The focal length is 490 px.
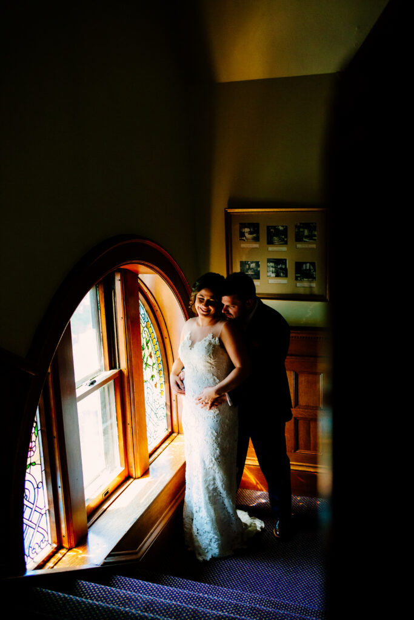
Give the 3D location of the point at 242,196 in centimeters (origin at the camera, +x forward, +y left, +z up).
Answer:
(365, -26, 85)

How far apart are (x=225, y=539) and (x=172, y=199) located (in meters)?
2.17

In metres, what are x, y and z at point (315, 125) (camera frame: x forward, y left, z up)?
(3.38, -0.75, 1.28)

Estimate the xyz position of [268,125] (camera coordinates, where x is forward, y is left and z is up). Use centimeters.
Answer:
(349, -44, 133)

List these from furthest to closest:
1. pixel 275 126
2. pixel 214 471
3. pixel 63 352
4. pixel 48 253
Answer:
pixel 275 126, pixel 214 471, pixel 63 352, pixel 48 253

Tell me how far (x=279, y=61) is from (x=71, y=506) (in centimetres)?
302

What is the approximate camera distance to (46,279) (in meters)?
1.85

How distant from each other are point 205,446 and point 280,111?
2348 mm

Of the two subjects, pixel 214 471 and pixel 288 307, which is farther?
pixel 288 307

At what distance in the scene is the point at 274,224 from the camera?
11.8 feet

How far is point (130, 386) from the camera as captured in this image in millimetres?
3012

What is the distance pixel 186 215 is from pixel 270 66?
45.6 inches

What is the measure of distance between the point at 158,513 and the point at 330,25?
10.2 feet

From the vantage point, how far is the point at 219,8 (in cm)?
297

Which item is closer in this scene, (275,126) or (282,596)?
(282,596)

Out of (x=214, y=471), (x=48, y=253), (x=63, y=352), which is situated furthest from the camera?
(x=214, y=471)

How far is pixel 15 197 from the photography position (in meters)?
1.68

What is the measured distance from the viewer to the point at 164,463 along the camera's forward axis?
3355 mm

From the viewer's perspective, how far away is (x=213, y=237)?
3.77 m

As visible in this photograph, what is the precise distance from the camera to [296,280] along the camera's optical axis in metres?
3.64

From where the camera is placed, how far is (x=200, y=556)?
2.86 metres

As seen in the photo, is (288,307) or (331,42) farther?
(288,307)

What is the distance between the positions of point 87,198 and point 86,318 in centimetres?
79
